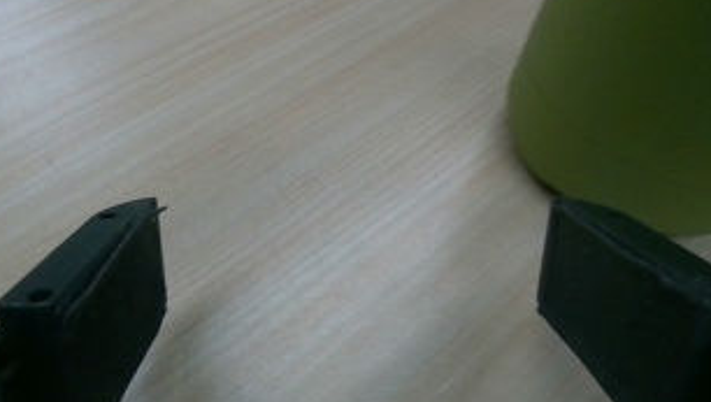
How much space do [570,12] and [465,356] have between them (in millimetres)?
79

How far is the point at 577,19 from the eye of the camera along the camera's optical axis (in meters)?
0.111

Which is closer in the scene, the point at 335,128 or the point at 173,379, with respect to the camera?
the point at 173,379

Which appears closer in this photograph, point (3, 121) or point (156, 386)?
point (156, 386)

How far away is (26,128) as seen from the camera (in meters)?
0.136

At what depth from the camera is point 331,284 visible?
12.0 cm

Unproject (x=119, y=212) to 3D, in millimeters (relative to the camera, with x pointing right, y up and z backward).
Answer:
(-41, -2, -85)

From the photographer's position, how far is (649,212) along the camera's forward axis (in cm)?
12.3

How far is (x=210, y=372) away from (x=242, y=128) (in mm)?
68

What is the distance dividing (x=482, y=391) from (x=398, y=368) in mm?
18

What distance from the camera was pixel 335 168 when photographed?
139mm

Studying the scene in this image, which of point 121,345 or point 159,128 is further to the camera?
point 159,128

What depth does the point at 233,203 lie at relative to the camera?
12.9 centimetres

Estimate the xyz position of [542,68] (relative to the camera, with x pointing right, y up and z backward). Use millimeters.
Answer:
(45, 32, -124)

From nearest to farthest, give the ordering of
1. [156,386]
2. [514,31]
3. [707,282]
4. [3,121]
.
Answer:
[707,282] < [156,386] < [3,121] < [514,31]

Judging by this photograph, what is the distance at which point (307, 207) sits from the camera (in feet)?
0.431

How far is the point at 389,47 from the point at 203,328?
108mm

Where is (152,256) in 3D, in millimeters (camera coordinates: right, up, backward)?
(-36, -10, -87)

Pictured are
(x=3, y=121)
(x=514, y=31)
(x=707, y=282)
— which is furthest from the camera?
(x=514, y=31)

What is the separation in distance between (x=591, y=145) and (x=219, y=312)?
9.2 cm

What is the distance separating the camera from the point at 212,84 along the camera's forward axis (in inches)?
5.98

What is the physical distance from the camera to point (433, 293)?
122mm

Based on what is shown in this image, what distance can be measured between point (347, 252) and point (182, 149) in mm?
55
